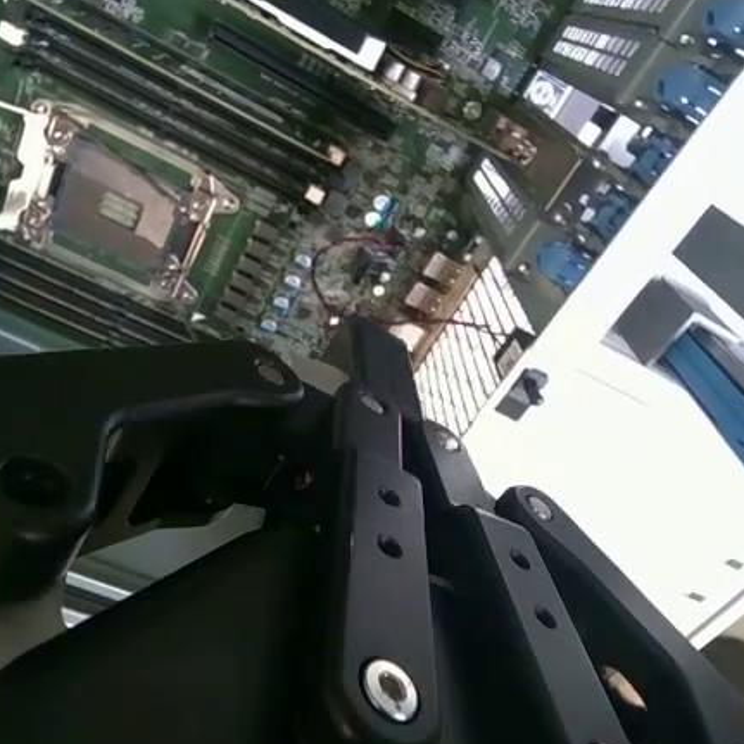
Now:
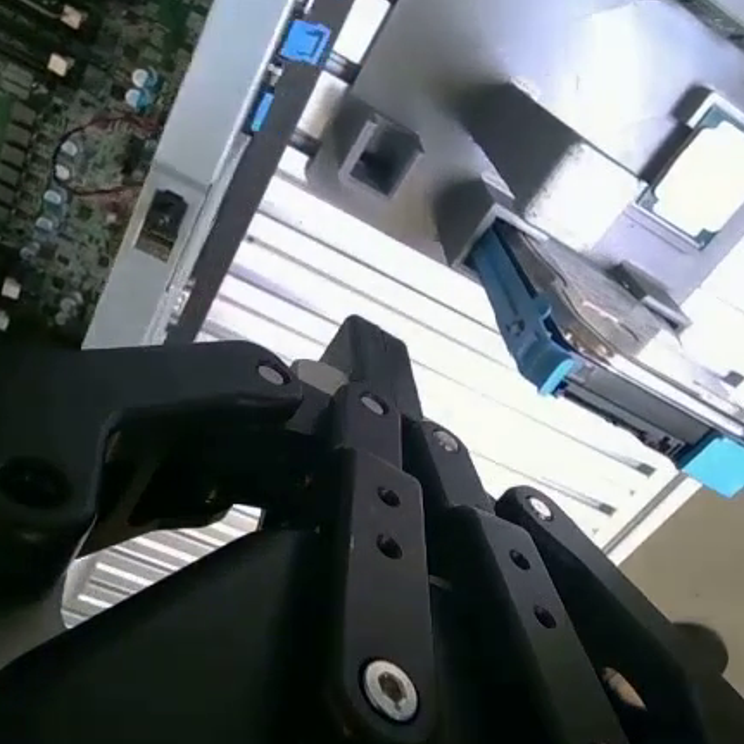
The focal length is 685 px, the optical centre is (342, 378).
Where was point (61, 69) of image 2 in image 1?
[317, 199]
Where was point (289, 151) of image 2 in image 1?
[490, 255]
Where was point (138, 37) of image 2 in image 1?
[379, 164]
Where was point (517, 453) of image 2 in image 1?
[661, 515]
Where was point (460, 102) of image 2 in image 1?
hidden
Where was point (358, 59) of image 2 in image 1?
hidden
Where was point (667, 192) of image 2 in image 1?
out of view
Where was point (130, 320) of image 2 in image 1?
hidden
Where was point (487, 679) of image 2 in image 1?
on the gripper
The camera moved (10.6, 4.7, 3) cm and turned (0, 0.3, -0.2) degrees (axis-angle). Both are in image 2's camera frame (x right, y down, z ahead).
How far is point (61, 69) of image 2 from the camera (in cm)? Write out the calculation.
Same point in image 1: (317, 199)
Lens distortion: small
With the camera's turn undone = (317, 199) rotated by (0, -0.3, 0.2) degrees = (314, 199)
Parallax in x = 314 - 61 = 253 px
Pixels from centre = 314 - 342 = -28 px
Depth = (focal length * move right - pixels from centre * move ahead) / parallax = (685 * 10.6 - (-28) * 3) / 253 = (7261 - (-84)) / 253 = 7345 / 253 = 29.0 cm
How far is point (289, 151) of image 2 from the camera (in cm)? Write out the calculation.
Same point in image 1: (490, 255)
Lens distortion: small
With the camera's turn undone = (490, 255) rotated by (0, -0.3, 0.2) degrees = (487, 256)
Parallax in x = 487 - 289 = 198 px
Pixels from centre = 487 - 342 = 145 px
Depth = (focal length * move right - pixels from centre * move ahead) / parallax = (685 * 10.6 - 145 * 3) / 198 = (7261 - 435) / 198 = 6826 / 198 = 34.5 cm
